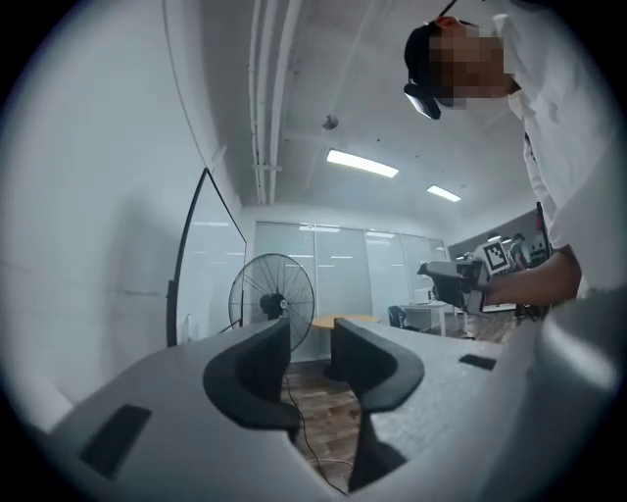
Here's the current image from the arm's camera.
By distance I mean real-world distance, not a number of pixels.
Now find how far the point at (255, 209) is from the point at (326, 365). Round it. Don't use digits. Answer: two hundred ninety-four centimetres
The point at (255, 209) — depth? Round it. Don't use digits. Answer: two hundred sixty-four centimetres
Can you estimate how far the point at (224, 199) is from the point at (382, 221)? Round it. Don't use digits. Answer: three hundred twenty-eight centimetres
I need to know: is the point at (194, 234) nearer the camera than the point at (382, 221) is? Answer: yes
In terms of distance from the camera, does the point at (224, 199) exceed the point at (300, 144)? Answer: no
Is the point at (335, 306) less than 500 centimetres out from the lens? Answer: yes
